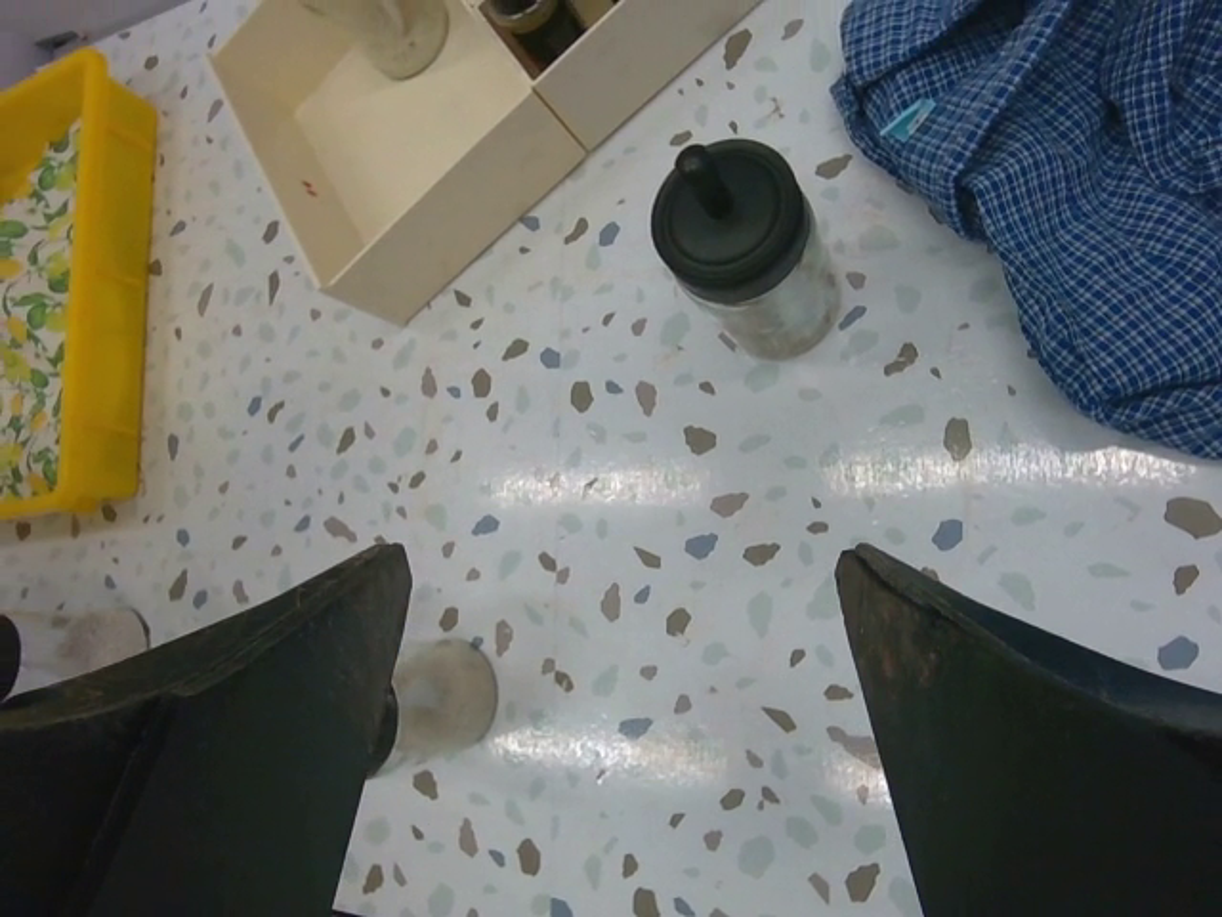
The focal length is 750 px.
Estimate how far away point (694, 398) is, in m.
0.412
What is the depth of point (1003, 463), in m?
0.347
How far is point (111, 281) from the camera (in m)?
0.581
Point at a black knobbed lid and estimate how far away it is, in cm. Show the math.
Position in the image: (732, 220)
Opposite edges: (718, 142), (741, 300)
Apparent size = √((741 - 718)² + (300 - 142)²) = 160 px
Actual size ≈ 6.5 cm
Distance from the camera = focal length × actual size / apparent size = 750 × 6.5 / 160 = 30.5 cm
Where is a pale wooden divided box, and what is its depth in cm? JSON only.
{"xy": [396, 180], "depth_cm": 51.8}
